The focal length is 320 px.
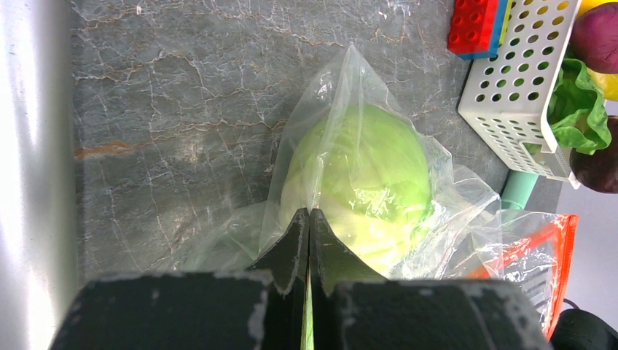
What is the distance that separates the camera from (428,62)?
0.290 meters

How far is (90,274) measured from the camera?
0.151 metres

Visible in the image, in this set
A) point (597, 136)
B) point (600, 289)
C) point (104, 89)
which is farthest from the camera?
point (600, 289)

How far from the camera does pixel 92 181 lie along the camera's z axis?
14.4 cm

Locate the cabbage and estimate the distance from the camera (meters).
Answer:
(364, 182), 0.151 meters

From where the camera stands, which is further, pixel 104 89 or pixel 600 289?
pixel 600 289

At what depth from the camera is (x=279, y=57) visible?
7.60 inches

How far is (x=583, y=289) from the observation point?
2.204 feet

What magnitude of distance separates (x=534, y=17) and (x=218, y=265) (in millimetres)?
351

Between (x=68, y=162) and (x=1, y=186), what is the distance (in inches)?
0.88

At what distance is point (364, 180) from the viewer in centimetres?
15.2

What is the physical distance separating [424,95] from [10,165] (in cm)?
29.0

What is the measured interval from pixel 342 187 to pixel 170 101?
0.317ft

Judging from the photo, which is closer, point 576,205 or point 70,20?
point 70,20

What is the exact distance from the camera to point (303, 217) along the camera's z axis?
5.14 inches

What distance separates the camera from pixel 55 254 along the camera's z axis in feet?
0.449

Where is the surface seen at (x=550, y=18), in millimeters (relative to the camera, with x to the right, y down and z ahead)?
(215, -143, 283)

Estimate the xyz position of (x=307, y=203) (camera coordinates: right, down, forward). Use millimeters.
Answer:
(-3, 13, 148)
